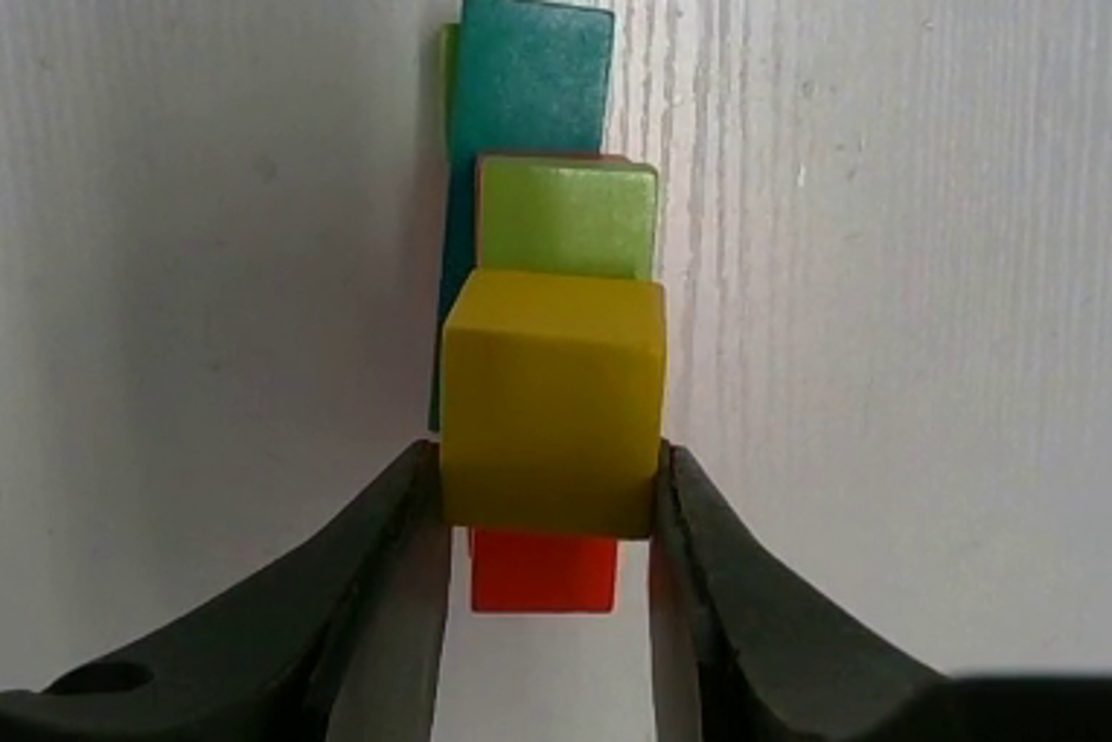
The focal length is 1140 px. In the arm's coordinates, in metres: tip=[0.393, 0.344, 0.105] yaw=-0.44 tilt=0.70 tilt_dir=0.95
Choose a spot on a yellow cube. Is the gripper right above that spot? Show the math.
Yellow cube: pixel (551, 420)
Going straight down, the gripper lands at: (552, 470)
Error right in the image ≈ -0.002 m
Error up in the image ≈ 0.011 m
Image right, in the arm's axes = (cos(yaw), sin(yaw)) = (cos(-0.44), sin(-0.44)) = (0.905, -0.426)
Image up, in the arm's axes = (-sin(yaw), cos(yaw)) = (0.426, 0.905)
Move = error right × image right + error up × image up = -0.002 × (0.905, -0.426) + 0.011 × (0.426, 0.905) = (0.003, 0.011) m
New position = tip + move = (0.393, 0.344) + (0.003, 0.011) = (0.396, 0.355) m
Distance to move = √(0.003² + 0.011²) = 0.011 m
Lined up (within 0.02 m)? 0.011 < 0.02, so yes
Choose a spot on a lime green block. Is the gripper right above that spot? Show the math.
Lime green block: pixel (577, 216)
Going straight down, the gripper lands at: (552, 470)
Error right in the image ≈ 0.005 m
Error up in the image ≈ 0.032 m
Image right, in the arm's axes = (cos(yaw), sin(yaw)) = (cos(-0.44), sin(-0.44)) = (0.905, -0.426)
Image up, in the arm's axes = (-sin(yaw), cos(yaw)) = (0.426, 0.905)
Move = error right × image right + error up × image up = 0.005 × (0.905, -0.426) + 0.032 × (0.426, 0.905) = (0.018, 0.027) m
New position = tip + move = (0.393, 0.344) + (0.018, 0.027) = (0.411, 0.371) m
Distance to move = √(0.018² + 0.027²) = 0.032 m
Lined up (within 0.02 m)? 0.032 ≥ 0.02, so no
